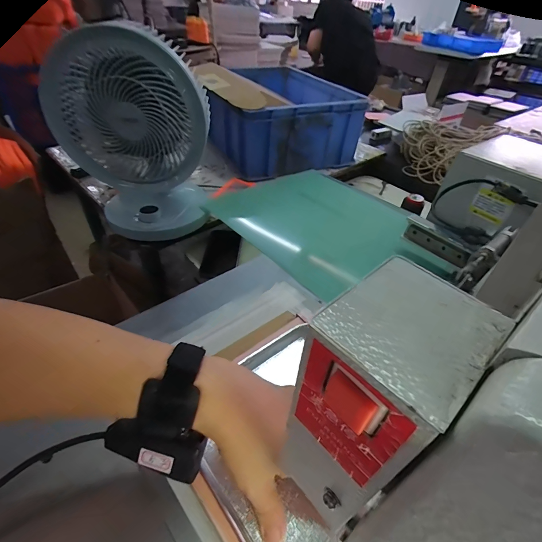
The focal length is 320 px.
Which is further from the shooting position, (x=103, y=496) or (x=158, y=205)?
(x=158, y=205)

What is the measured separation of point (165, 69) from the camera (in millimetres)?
428

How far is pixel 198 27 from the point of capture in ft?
4.068

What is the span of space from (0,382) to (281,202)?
55.9 centimetres

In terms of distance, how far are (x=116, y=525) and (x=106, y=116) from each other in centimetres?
52.7

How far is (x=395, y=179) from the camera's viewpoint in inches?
45.95

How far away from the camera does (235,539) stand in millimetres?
236

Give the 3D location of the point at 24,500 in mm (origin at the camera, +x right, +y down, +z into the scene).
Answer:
(-215, 200, 278)

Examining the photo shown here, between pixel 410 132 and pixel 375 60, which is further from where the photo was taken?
pixel 375 60

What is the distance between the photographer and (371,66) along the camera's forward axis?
5.878 feet

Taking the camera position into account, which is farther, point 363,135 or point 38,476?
point 363,135

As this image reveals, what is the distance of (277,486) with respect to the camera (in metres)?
0.240

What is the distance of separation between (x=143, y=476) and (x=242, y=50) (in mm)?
1590

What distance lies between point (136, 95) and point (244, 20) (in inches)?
45.96

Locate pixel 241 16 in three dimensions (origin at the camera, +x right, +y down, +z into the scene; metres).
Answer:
(-0.122, -1.048, 1.314)

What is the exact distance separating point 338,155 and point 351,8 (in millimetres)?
1484

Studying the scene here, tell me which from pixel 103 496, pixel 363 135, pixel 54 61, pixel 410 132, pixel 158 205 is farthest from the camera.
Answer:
pixel 363 135

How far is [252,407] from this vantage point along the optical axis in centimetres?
20.9

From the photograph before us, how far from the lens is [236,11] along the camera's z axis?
1.281m

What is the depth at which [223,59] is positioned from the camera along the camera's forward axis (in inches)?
51.00

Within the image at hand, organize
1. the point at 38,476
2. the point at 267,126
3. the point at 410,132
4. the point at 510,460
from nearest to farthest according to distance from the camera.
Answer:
1. the point at 510,460
2. the point at 38,476
3. the point at 267,126
4. the point at 410,132

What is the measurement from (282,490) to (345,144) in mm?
786

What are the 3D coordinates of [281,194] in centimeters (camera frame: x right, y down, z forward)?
(2.3, -16.4, 68.8)
